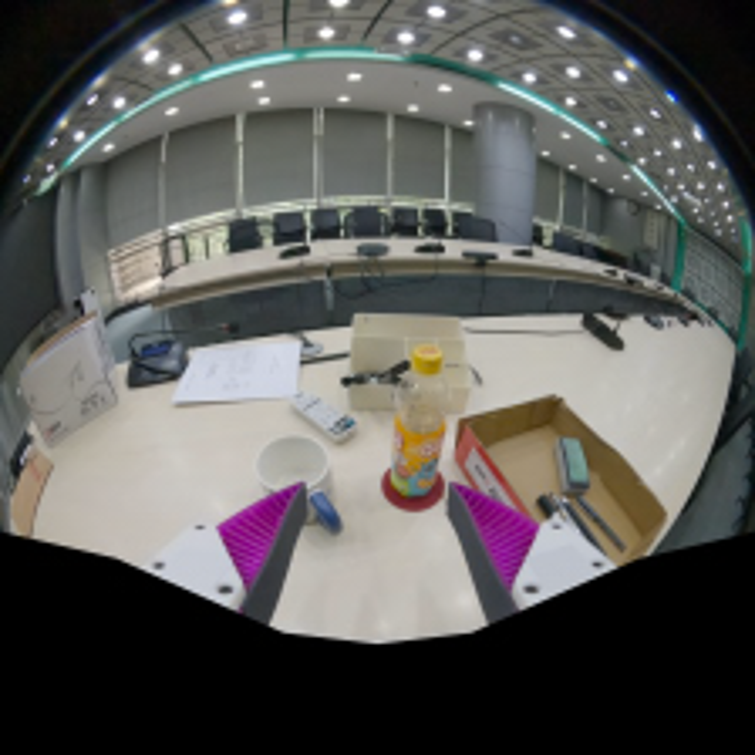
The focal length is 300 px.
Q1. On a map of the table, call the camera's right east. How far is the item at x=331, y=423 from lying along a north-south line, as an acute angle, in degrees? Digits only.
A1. 52

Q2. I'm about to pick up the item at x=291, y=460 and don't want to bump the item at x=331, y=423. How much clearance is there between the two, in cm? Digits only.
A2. 7

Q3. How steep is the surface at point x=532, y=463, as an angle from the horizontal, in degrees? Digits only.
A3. 0

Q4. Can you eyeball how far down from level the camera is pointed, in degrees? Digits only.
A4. 34

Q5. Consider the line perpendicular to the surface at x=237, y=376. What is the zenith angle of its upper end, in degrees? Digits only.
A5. 3

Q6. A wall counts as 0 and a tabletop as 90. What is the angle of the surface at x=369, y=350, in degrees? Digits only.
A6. 26

